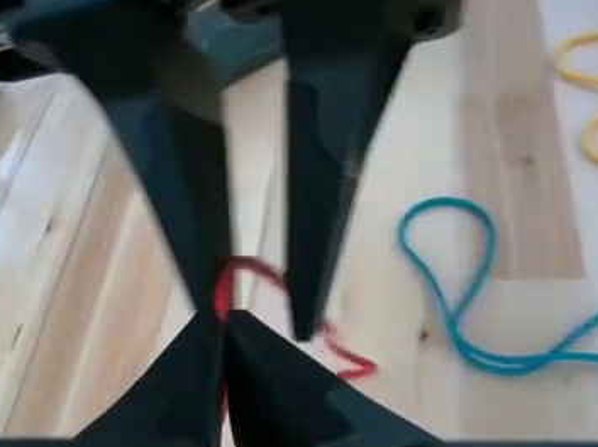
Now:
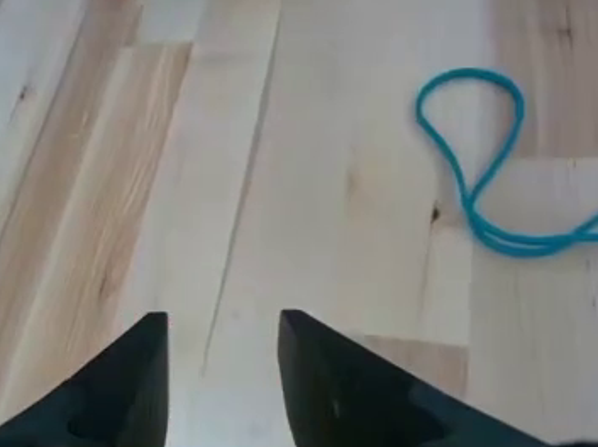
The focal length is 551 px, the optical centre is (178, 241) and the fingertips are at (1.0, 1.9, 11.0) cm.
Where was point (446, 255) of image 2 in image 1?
[436, 374]
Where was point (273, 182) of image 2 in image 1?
[275, 306]
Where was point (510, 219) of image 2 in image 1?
[491, 339]
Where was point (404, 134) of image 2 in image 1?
[390, 260]
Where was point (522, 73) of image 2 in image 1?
[492, 201]
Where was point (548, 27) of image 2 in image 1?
[512, 158]
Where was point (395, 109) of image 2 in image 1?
[381, 236]
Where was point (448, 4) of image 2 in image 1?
[422, 138]
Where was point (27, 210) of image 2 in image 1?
[54, 336]
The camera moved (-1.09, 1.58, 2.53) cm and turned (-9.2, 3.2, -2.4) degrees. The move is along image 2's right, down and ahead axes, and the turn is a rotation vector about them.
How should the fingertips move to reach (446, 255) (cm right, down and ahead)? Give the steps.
Same point in image 1: (436, 374)
Lens distortion: small
With the camera's turn undone = (436, 374) rotated by (9.2, -3.2, 2.4) degrees = (390, 291)
Disparity in x = 390 - 446 = -56 px
Pixels from centre = 390 - 178 = 212 px
Depth = (focal length * move right - pixels from centre * move ahead) / disparity = (551 * (-1.09) - 212 * 2.53) / (-56) = (-600.59 - 536.36) / (-56) = -1136.95 / (-56) = 20.3 cm
Right of the camera = (x - centre x) * depth / focal length = (446 - 178) * 20.3 / 551 = 9.9 cm
Down from the camera = (y - centre y) * depth / focal length = (255 - 241) * 20.3 / 551 = 0.5 cm
Offset = (right, down, depth) - fingertips = (9.9, 0.5, 20.3) - (1.0, 1.9, 11.0) = (8.9, -1.4, 9.3) cm
Would closing now pinch that exact spot? no
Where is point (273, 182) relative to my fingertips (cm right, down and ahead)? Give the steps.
Same point in image 1: (275, 306)
Lens distortion: small
With the camera's turn undone = (275, 306) rotated by (9.2, -3.2, 2.4) degrees = (242, 220)
Disparity in y = 220 - 182 = 38 px
Pixels from centre = 220 - 241 = -21 px
Depth = (focal length * move down - pixels from centre * move ahead) / disparity = (551 * 1.58 - (-21) * 2.53) / 38 = (870.58 - (-53.13)) / 38 = 923.71 / 38 = 24.3 cm
Right of the camera = (x - centre x) * depth / focal length = (273 - 178) * 24.3 / 551 = 4.2 cm
Down from the camera = (y - centre y) * depth / focal length = (182 - 241) * 24.3 / 551 = -2.6 cm
Offset = (right, down, depth) - fingertips = (4.2, -2.6, 24.3) - (1.0, 1.9, 11.0) = (3.2, -4.5, 13.3) cm
Would closing now pinch that exact spot? no
